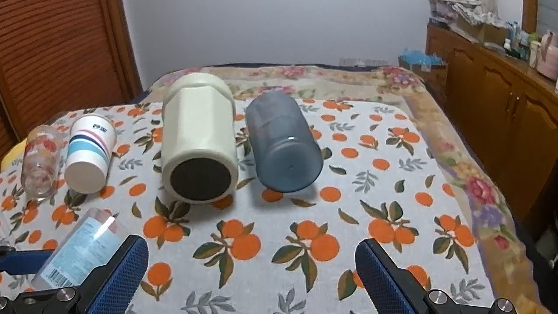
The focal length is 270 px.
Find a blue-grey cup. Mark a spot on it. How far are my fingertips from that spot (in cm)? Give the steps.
Where the fingertips would meet: pixel (254, 237), depth ≈ 12.9 cm
Blue-grey cup: pixel (281, 146), depth ≈ 22.8 cm
Ahead = object depth - fingertip depth = 22.8 - 12.9 = 9.9 cm
Right of the fingertips ≈ 2.4 cm
Down from the fingertips ≈ -5.0 cm
Total distance = √(ahead² + right² + down²) = √(9.9² + 2.4² + (-5.0)²) = 11.3 cm
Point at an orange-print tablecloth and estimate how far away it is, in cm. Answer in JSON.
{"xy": [259, 267], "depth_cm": 19.8}
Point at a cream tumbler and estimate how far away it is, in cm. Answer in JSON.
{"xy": [200, 146], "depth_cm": 21.6}
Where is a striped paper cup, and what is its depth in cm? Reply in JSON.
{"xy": [88, 153], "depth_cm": 26.1}
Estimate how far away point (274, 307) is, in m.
0.169
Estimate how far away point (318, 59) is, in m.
2.037
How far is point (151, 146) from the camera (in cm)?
34.9
